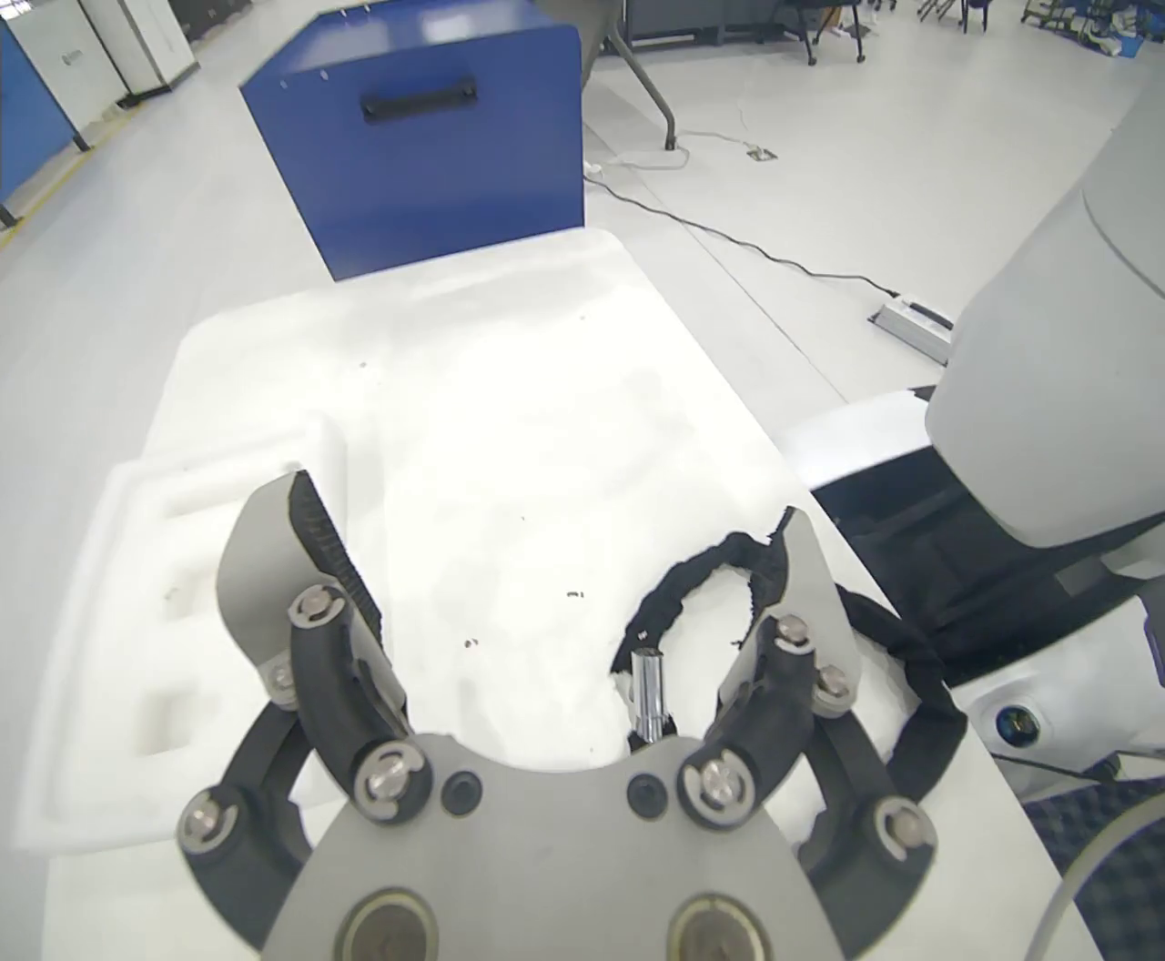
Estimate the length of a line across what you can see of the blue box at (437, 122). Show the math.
Actual span ≈ 40.2 cm
Opposite edges: (273, 159), (580, 90)
Span in the image = √((580 - 273)² + (159 - 90)²) = 315 px
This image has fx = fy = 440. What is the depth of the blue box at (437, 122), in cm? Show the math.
Distance = focal length × actual span / span in the image = 440 × 40.2 / 315 = 56.2 cm
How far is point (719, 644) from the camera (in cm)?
29.0
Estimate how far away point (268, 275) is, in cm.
174.9
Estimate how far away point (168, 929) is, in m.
0.21
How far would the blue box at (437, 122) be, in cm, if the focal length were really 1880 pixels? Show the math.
Distance = focal length × actual span / span in the image = 1880 × 40.2 / 315 = 239.9 cm
